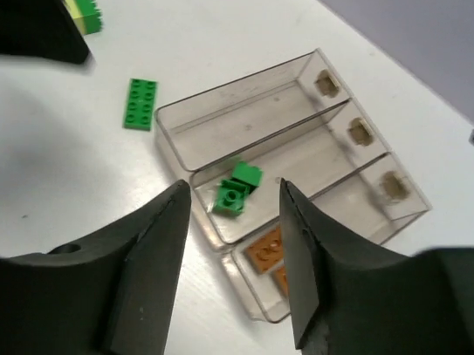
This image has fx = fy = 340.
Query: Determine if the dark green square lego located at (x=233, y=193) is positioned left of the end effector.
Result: Yes.
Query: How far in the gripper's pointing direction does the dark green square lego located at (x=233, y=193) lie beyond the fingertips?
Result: 11.9 cm more.
